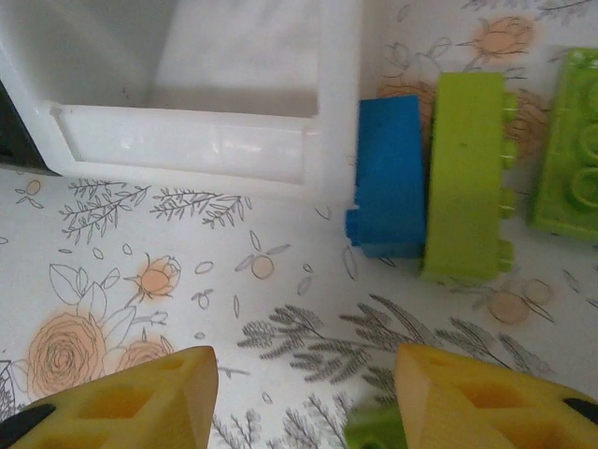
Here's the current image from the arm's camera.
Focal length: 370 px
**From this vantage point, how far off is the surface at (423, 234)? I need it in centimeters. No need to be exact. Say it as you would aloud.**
eleven centimetres

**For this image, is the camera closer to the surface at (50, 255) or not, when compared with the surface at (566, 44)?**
no

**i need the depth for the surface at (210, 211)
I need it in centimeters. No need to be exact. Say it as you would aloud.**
sixteen centimetres

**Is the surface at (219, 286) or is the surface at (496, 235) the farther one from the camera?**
the surface at (219, 286)

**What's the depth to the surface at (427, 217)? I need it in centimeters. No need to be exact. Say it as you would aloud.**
eleven centimetres

